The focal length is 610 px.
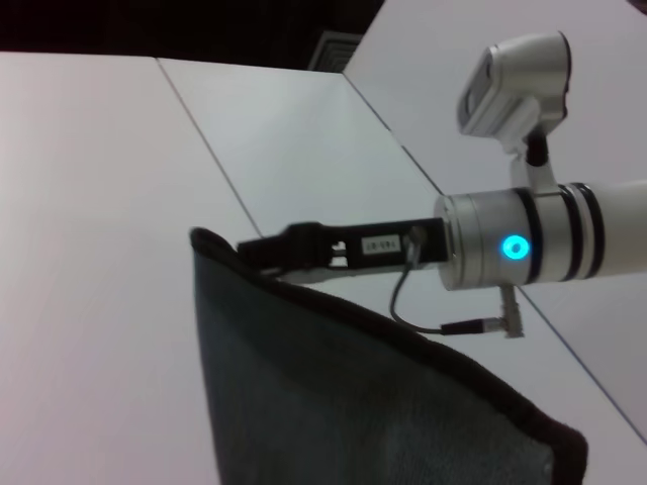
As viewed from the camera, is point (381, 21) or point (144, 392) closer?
point (144, 392)

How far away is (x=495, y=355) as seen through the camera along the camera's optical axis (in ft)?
2.592

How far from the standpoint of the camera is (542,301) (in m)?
0.882

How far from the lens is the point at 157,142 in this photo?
0.802m

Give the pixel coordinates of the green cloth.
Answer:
(333, 403)

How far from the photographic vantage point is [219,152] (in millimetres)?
841

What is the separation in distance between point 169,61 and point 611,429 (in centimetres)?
79.7

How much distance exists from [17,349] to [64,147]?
27.8 centimetres

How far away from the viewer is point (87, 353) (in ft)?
1.876

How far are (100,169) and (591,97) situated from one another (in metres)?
0.635

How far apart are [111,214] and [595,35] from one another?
654mm

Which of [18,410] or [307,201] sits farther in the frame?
[307,201]

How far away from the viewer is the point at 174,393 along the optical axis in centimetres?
58.0

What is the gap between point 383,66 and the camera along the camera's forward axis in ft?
3.505

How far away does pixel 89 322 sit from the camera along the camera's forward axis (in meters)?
0.593

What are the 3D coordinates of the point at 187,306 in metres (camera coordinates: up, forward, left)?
(-0.065, 0.651, 0.136)

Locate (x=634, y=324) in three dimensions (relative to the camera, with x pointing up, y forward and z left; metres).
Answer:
(-0.103, 0.799, -0.408)
